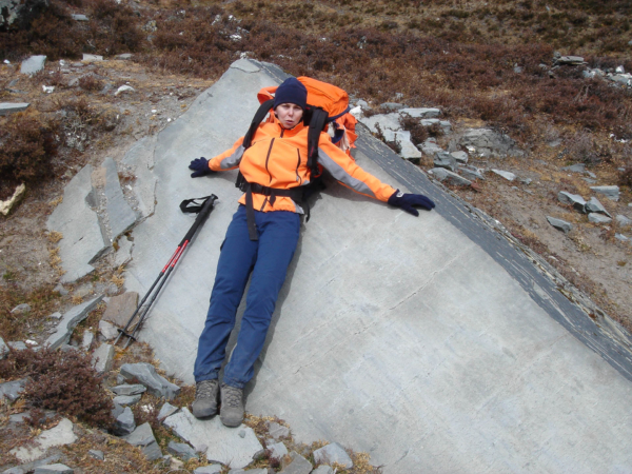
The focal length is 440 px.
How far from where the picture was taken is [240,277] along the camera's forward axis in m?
4.00

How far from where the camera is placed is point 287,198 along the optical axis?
446 centimetres

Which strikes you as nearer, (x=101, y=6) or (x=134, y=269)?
(x=134, y=269)

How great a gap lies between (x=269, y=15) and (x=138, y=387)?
1972cm

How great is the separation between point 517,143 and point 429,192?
14.8ft

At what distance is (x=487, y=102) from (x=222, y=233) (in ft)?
22.8

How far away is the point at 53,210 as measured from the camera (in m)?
5.66

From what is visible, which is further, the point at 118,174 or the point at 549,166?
the point at 549,166

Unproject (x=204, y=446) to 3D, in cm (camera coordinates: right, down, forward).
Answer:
(-84, 157, 329)

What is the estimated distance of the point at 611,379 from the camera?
3451 millimetres

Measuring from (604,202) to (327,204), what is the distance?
5.33 meters

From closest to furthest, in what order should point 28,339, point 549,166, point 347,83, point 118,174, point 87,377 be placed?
point 87,377 → point 28,339 → point 118,174 → point 549,166 → point 347,83

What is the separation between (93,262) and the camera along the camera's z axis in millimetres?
4996

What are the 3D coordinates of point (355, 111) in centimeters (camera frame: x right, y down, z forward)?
(78, -248, 861)

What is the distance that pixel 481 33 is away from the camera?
19.6 metres

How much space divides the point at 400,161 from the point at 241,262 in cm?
292

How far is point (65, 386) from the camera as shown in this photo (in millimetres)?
3145

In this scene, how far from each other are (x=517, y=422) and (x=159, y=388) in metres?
2.91

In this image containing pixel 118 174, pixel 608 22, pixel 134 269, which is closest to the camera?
pixel 134 269

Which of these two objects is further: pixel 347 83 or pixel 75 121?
pixel 347 83

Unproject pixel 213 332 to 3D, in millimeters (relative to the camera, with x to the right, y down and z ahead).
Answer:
(-873, 810, 3719)

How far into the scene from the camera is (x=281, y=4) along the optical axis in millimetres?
21234

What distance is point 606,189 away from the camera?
755cm
